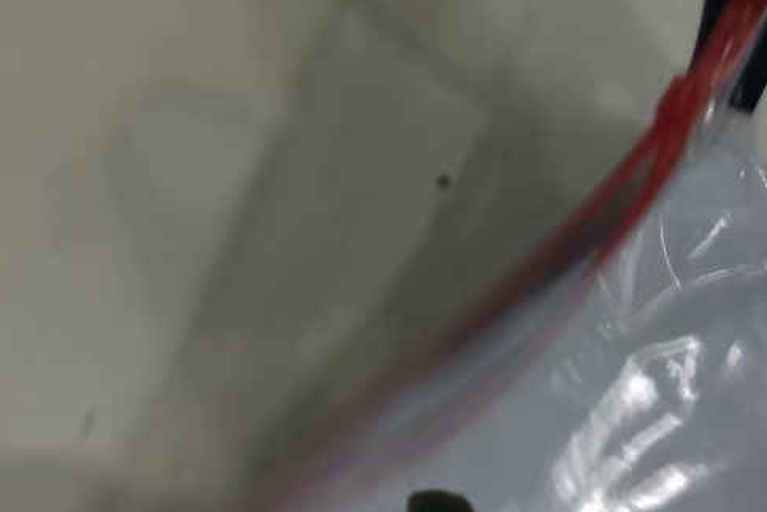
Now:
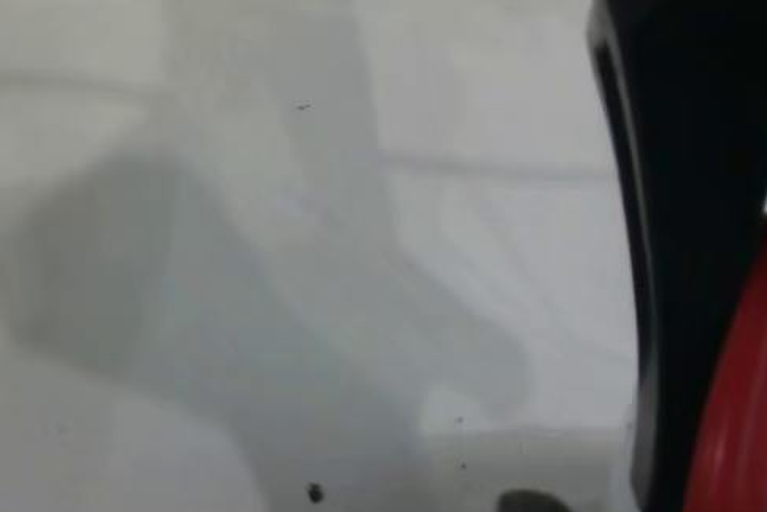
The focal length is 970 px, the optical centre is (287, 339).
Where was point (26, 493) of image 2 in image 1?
[250, 145]
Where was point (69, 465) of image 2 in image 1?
[279, 134]
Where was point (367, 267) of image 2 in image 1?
[516, 46]
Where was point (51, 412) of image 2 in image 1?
[273, 97]
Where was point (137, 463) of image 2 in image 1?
[324, 145]
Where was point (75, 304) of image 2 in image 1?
[300, 26]
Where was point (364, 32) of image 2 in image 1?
out of view
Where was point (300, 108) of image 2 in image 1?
out of view
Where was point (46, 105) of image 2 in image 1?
out of view
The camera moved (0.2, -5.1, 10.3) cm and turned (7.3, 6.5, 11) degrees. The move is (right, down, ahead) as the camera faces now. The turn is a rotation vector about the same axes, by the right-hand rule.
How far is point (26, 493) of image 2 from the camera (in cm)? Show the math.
Same point in image 1: (250, 145)
Lens distortion: small
Without the rotation = (250, 145) rotated by (-7.3, -6.5, -11) degrees = (116, 290)
Disparity in y = 290 - 493 = -203 px
Pixels from centre = 290 - 339 = -49 px
Depth = (focal length × move down - pixels from centre × move ahead) / disparity = (970 × (-5.1) - (-49) × 10.3) / (-203) = (-4947 - (-504.7)) / (-203) = -4442.3 / (-203) = 21.9 cm
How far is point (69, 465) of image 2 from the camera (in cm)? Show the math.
Same point in image 1: (279, 134)
Lens distortion: small
Without the rotation = (279, 134) rotated by (-7.3, -6.5, -11) degrees = (143, 274)
Disparity in y = 274 - 465 = -191 px
Pixels from centre = 274 - 339 = -65 px
Depth = (focal length × move down - pixels from centre × move ahead) / disparity = (970 × (-5.1) - (-65) × 10.3) / (-191) = (-4947 - (-669.5)) / (-191) = -4277.5 / (-191) = 22.4 cm
